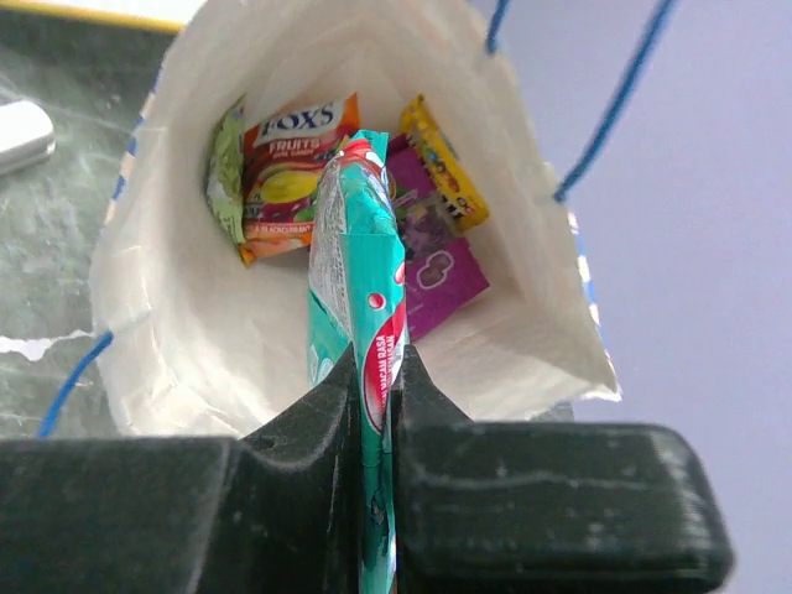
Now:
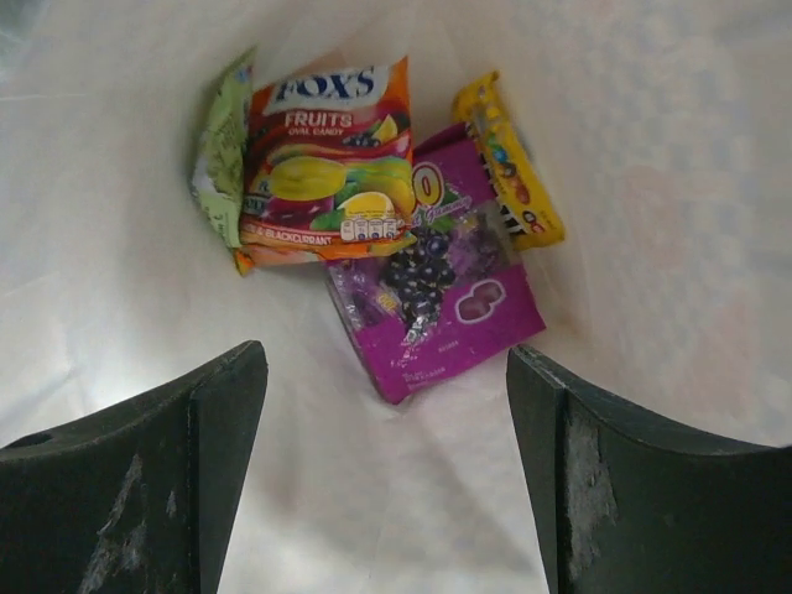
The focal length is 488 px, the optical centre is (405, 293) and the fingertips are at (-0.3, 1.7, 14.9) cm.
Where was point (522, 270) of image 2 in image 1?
[465, 242]
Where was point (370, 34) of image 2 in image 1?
[328, 79]
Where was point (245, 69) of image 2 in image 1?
[238, 111]
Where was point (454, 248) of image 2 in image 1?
[410, 230]
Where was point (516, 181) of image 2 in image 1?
[447, 175]
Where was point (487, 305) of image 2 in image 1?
[440, 272]
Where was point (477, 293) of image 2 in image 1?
[432, 264]
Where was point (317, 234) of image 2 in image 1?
[299, 224]
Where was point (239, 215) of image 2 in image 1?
[241, 218]
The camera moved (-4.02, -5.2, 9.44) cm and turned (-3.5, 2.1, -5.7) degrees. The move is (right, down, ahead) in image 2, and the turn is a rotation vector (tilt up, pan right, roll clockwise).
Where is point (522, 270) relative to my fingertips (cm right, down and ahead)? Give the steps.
Match in image 1: (465, 242)
Lens distortion: small
Corrected for the turn = (465, 242) rotated by (3.5, -2.1, 5.7) degrees = (454, 217)
Shift in x = 454 - 522 = -68 px
Pixels from centre = 454 - 405 = 49 px
Depth = (focal length * move right - pixels from centre * move ahead) / shift = (488 * (-4.02) - 49 * 9.44) / (-68) = (-1961.76 - 462.56) / (-68) = -2424.32 / (-68) = 35.7 cm
Right of the camera = (x - centre x) * depth / focal length = (522 - 405) * 35.7 / 488 = 8.6 cm
Down from the camera = (y - centre y) * depth / focal length = (270 - 293) * 35.7 / 488 = -1.7 cm
Offset = (right, down, depth) - fingertips = (8.6, -1.7, 35.7) - (-0.3, 1.7, 14.9) = (8.9, -3.4, 20.8) cm
Is that point where the fingertips would close? no
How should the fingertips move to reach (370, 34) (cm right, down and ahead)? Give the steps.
Match in image 1: (328, 79)
Lens distortion: small
Corrected for the turn = (328, 79) rotated by (3.5, -2.1, 5.7) degrees = (331, 33)
Shift in x = 331 - 370 = -39 px
Pixels from centre = 331 - 405 = -74 px
Depth = (focal length * move right - pixels from centre * move ahead) / shift = (488 * (-4.02) - (-74) * 9.44) / (-39) = (-1961.76 - (-698.56)) / (-39) = -1263.2 / (-39) = 32.4 cm
Right of the camera ≈ -2.3 cm
Down from the camera ≈ -17.4 cm
Offset = (right, down, depth) - fingertips = (-2.3, -17.4, 32.4) - (-0.3, 1.7, 14.9) = (-2.0, -19.1, 17.5) cm
Is that point where the fingertips would close? no
